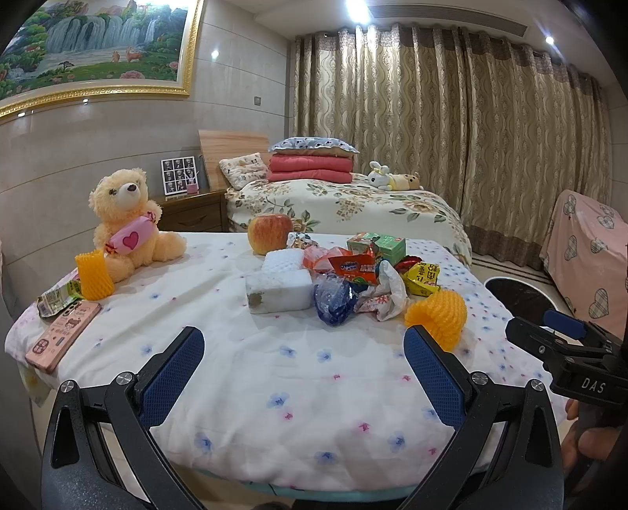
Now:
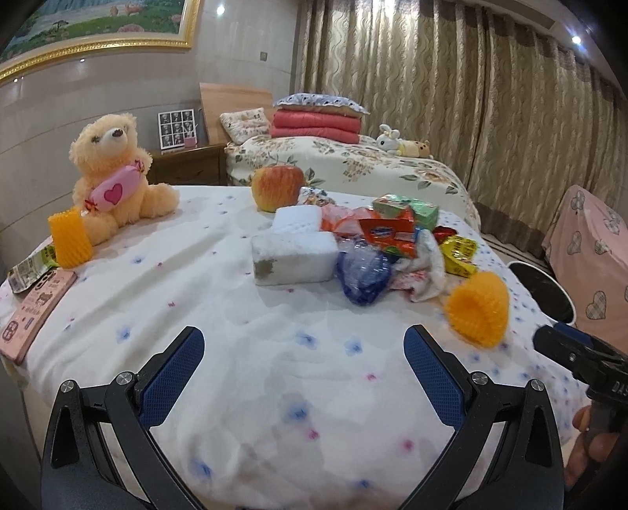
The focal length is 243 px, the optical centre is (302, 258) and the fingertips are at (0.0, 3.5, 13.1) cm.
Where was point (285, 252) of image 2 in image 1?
[270, 287]
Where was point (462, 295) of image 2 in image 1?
[417, 312]
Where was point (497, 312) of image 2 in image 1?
[447, 323]
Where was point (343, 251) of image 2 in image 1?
[316, 284]
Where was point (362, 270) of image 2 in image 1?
[331, 297]
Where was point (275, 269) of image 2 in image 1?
[264, 300]
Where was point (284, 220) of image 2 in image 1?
[272, 262]
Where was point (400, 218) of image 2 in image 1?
[365, 253]
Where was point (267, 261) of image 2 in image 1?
[257, 294]
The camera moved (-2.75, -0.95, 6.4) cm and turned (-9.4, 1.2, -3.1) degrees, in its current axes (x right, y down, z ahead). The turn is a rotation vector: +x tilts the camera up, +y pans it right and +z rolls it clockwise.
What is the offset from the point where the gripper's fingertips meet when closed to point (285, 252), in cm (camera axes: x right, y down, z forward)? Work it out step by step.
Same point in image 1: (270, 287)
Lens distortion: small
Without the rotation = (270, 287) rotated by (9.4, -1.2, 3.1) degrees = (265, 245)
Shift in x = 265 - 285 = -20 px
Pixels from centre = 265 - 302 = -37 px
Depth = (focal length × move right - pixels from centre × move ahead) / shift = (243 × (-2.75) - (-37) × 6.4) / (-20) = (-668.25 - (-236.8)) / (-20) = -431.45 / (-20) = 21.6 cm
Right of the camera = (x - centre x) × depth / focal length = (285 - 302) × 21.6 / 243 = -1.5 cm
Down from the camera = (y - centre y) × depth / focal length = (252 - 258) × 21.6 / 243 = -0.5 cm
Offset = (right, down, depth) - fingertips = (-1.5, -0.5, 21.6) - (0.0, 3.5, 13.1) = (-1.5, -4.0, 8.5) cm
Between the fingers? no
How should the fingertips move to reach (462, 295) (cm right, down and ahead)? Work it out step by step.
Same point in image 1: (417, 312)
Lens distortion: too large to triangulate
Depth ≈ 17.9 cm
Right of the camera ≈ 14.2 cm
Down from the camera ≈ 3.4 cm
Offset = (right, down, depth) - fingertips = (14.2, 3.4, 17.9) - (0.0, 3.5, 13.1) = (14.2, -0.1, 4.8) cm
Between the fingers? no
